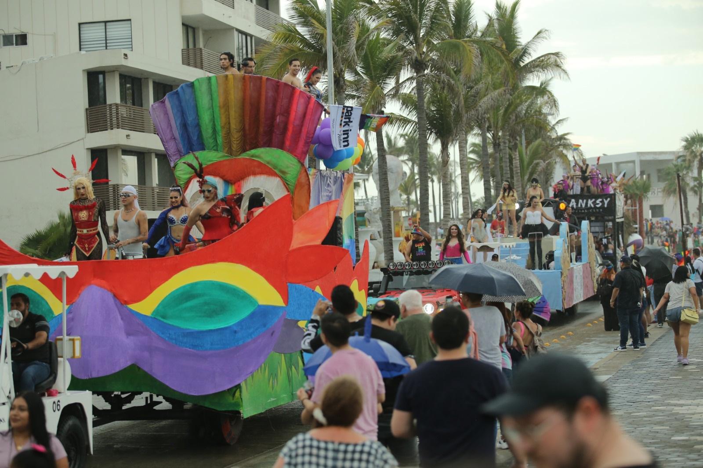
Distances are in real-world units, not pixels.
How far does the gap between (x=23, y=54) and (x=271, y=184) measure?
2923 centimetres

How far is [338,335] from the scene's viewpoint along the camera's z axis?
5.67 meters

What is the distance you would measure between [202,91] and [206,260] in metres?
3.52

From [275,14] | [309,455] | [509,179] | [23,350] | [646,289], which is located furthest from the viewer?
[509,179]

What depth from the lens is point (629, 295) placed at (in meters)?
16.3

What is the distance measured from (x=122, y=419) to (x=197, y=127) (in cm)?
413

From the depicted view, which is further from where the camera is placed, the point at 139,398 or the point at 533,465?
the point at 139,398

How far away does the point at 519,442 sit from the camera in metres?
2.70

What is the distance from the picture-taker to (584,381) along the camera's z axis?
2.57 m

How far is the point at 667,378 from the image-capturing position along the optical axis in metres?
13.2

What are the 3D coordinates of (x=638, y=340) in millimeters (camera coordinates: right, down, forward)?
(5230, 1936, 16688)

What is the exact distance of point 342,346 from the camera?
574 centimetres

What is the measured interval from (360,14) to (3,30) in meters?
16.3

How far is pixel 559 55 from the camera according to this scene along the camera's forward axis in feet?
147

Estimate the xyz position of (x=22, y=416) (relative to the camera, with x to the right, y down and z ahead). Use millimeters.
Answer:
(-1881, 1043, 5227)

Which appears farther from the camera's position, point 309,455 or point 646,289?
point 646,289

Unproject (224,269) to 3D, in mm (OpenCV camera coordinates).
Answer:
(-1296, 366, 9352)

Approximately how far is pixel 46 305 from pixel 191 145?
3607 mm

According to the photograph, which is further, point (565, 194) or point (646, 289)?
point (565, 194)

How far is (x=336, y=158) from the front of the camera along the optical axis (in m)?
13.5

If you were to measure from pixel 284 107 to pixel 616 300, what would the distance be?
26.2ft

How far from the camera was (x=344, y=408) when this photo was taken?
396 cm

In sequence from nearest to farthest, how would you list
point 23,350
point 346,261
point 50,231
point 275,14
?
point 23,350
point 346,261
point 50,231
point 275,14
